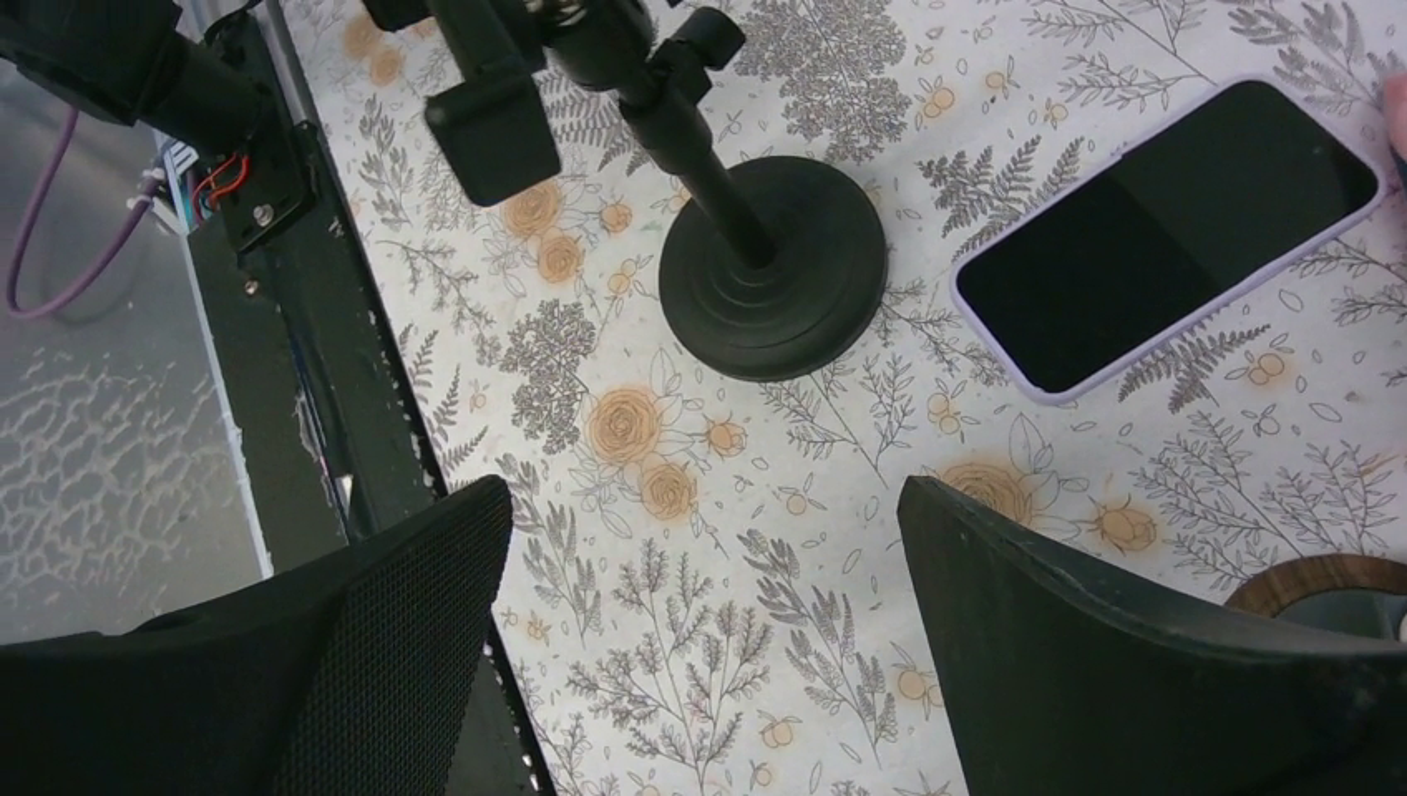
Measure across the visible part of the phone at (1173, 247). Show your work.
Physical size ≈ 7.5 cm
Edges: (1115, 157), (1213, 309)
Size in the image = √((1213 − 1115)² + (309 − 157)²) = 181 px
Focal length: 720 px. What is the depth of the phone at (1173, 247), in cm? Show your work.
Depth = focal length × physical size / size in the image = 720 × 7.5 / 181 = 29.8 cm
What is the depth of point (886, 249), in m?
0.331
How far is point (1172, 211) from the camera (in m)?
0.288
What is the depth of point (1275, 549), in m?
0.265
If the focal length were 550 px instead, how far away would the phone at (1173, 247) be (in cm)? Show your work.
Depth = focal length × physical size / size in the image = 550 × 7.5 / 181 = 22.8 cm
